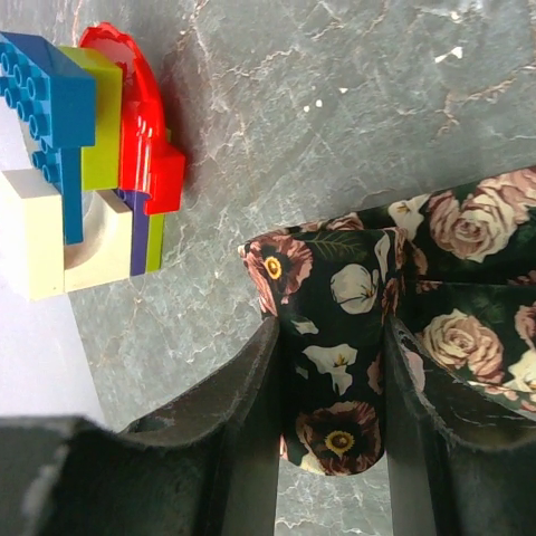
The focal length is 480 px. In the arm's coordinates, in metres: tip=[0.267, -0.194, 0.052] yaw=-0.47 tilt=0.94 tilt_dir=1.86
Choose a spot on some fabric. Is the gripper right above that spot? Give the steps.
Fabric: at (518, 262)
Going straight down, the gripper lands at: (398, 304)
Error right in the picture ≈ 0.041 m
Error up in the picture ≈ 0.022 m
Picture right, in the arm's axes = (cos(yaw), sin(yaw)) = (cos(-0.47), sin(-0.47)) = (0.892, -0.453)
Picture up, in the arm's axes = (-sin(yaw), cos(yaw)) = (0.453, 0.892)
Move = error right × picture right + error up × picture up = 0.041 × (0.892, -0.453) + 0.022 × (0.453, 0.892) = (0.047, 0.001) m
Goal = tip + move = (0.267, -0.194) + (0.047, 0.001) = (0.314, -0.193) m
Length of the move = √(0.047² + 0.001²) = 0.047 m
Lined up (within 0.02 m)? 0.047 ≥ 0.02, so no
